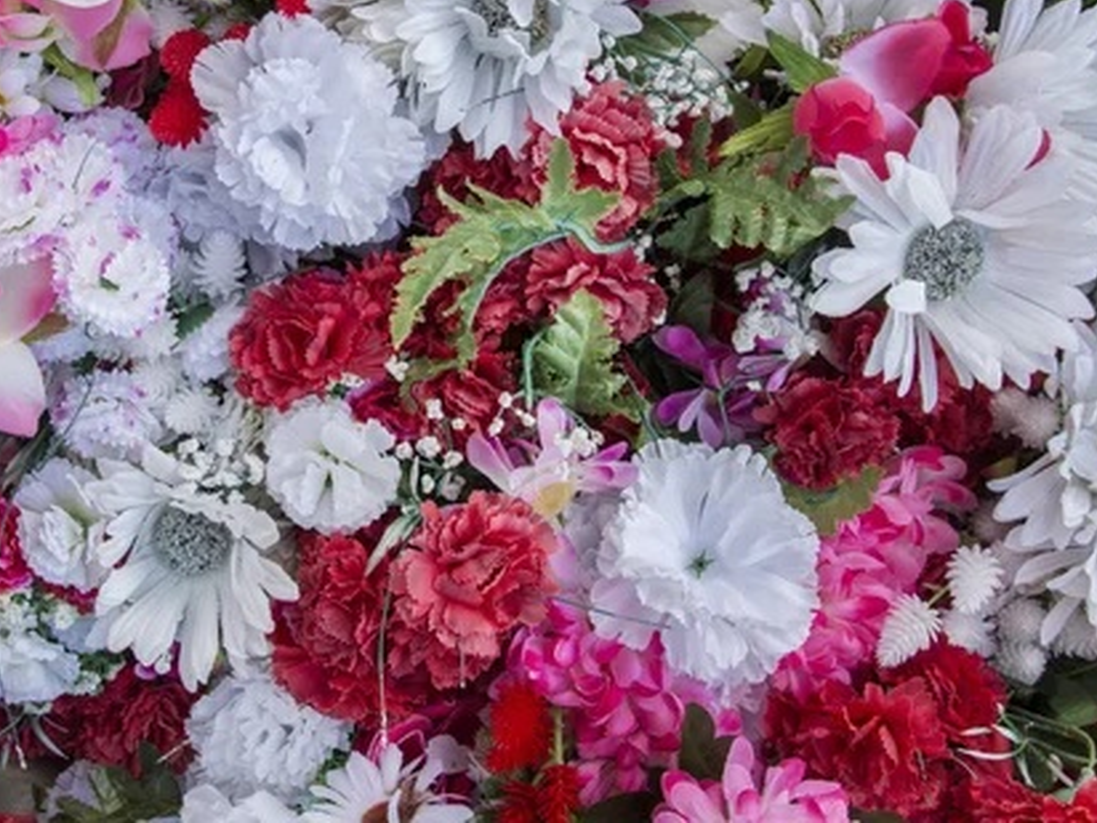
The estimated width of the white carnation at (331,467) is 2in.
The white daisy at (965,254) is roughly 4in across.
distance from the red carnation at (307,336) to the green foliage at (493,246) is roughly 3in
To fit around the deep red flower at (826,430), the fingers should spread 2in.
